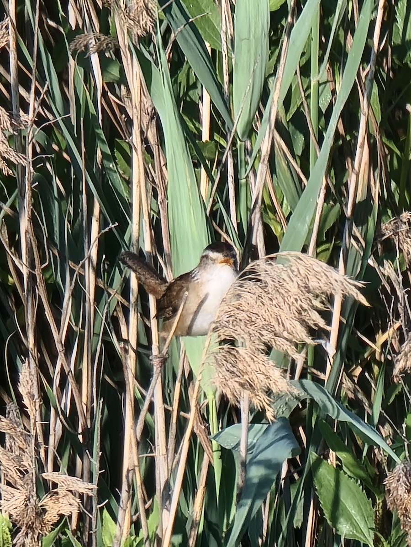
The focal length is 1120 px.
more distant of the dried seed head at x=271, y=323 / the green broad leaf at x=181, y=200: green broad leaf
